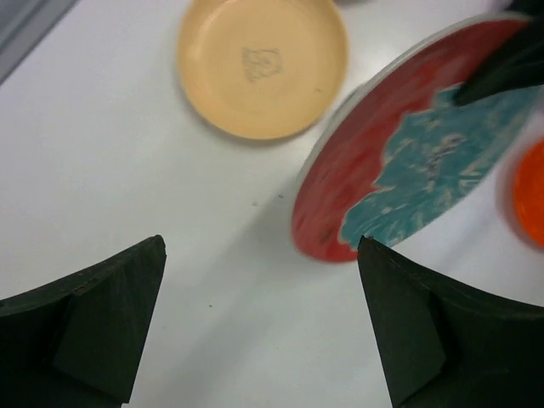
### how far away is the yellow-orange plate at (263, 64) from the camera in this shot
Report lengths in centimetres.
Roughly 40.2 cm.

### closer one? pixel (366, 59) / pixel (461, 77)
Pixel (461, 77).

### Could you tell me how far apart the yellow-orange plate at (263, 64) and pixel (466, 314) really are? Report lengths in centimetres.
Roughly 39.0 cm.

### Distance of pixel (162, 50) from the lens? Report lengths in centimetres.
Roughly 40.5 cm.

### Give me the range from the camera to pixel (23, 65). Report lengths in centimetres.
Roughly 40.4 cm.

